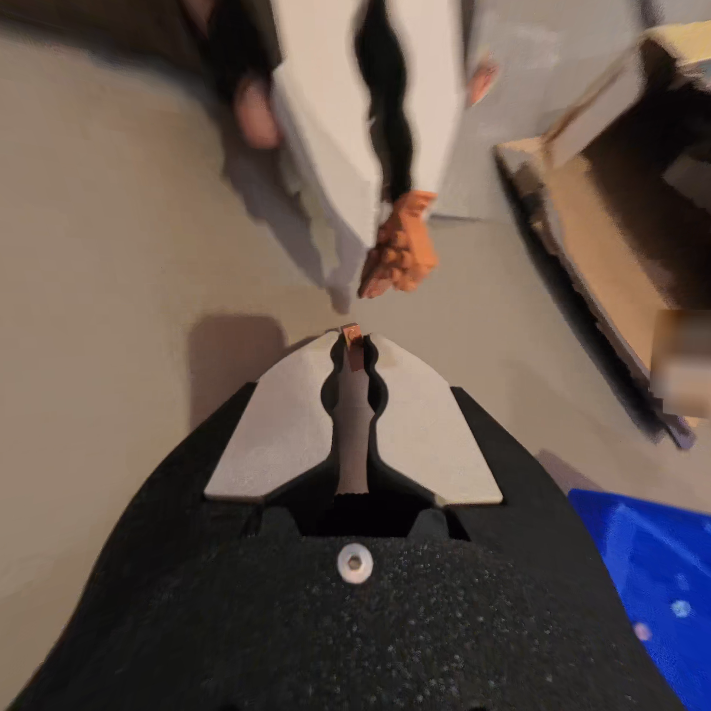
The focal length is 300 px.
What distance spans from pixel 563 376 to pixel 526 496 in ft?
0.619

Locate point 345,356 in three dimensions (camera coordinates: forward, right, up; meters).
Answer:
(0.172, -0.006, 0.000)

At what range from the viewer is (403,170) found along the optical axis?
107mm

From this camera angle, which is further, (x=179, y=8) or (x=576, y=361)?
(x=576, y=361)

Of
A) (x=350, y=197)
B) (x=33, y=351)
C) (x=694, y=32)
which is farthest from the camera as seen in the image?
(x=694, y=32)

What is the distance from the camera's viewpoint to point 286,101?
0.090 meters

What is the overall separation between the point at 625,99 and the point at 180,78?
28.4 cm

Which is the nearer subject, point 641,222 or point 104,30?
point 104,30

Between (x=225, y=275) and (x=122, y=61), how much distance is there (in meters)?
0.145

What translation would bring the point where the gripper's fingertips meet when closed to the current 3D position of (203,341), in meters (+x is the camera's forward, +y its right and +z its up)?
(0.014, -0.081, -0.001)

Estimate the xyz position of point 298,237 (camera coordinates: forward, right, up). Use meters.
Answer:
(0.185, -0.035, 0.073)

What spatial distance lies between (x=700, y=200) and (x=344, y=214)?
0.398 meters

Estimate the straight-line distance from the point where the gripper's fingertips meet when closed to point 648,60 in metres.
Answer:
0.292

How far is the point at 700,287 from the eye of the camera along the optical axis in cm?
26.9

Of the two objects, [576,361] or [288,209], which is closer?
[288,209]

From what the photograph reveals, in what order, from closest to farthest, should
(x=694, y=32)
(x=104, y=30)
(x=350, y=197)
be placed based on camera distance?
(x=350, y=197) < (x=104, y=30) < (x=694, y=32)

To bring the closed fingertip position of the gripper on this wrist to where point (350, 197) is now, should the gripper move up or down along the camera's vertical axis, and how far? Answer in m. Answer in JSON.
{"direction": "up", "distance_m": 0.044}

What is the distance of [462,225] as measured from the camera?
0.220 meters

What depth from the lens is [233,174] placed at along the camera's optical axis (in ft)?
0.595

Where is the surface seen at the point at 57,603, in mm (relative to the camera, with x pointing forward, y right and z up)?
(123, -123, -102)

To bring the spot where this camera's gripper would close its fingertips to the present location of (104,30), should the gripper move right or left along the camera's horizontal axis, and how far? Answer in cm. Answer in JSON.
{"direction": "left", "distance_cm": 14.5}

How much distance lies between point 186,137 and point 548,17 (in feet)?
1.249

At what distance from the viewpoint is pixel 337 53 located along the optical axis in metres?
0.089

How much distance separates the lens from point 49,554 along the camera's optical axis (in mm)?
126

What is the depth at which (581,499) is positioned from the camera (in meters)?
0.156

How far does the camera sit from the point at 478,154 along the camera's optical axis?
22.5 centimetres

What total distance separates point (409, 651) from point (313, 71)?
13.3 centimetres
